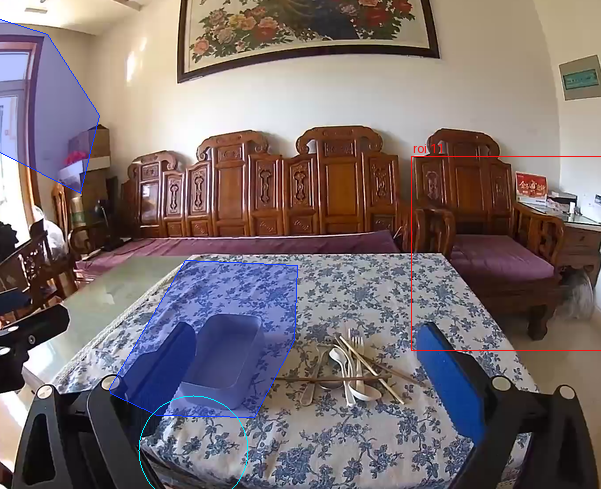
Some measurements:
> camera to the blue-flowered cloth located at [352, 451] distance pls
In camera coordinates, the blue-flowered cloth located at [352, 451] has a depth of 0.29 m.
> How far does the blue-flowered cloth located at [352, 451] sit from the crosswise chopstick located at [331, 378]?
The distance separating the crosswise chopstick located at [331, 378] and the blue-flowered cloth located at [352, 451] is roughly 0.14 m.
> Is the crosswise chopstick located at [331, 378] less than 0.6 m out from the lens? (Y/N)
Y
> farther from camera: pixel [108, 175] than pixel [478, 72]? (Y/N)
Y
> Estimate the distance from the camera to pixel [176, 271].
Judging by eye, pixel [176, 271] is 0.93 m from the camera.
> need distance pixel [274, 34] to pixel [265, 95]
The real-world distance between pixel [274, 34] and pixel [265, 95] is approximately 0.46 m.
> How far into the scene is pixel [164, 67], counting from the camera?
The range from the camera to pixel [164, 67] is 1.59 m.
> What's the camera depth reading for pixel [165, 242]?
Judging by eye, pixel [165, 242] is 1.70 m from the camera.
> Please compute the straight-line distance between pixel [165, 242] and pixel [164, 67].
The distance separating pixel [165, 242] and pixel [164, 67] is roughly 1.38 m.
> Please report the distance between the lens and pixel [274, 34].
Pixel [274, 34] appears at a camera distance of 1.40 m.
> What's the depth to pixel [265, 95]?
The camera is separated from pixel [265, 95] by 1.57 m.
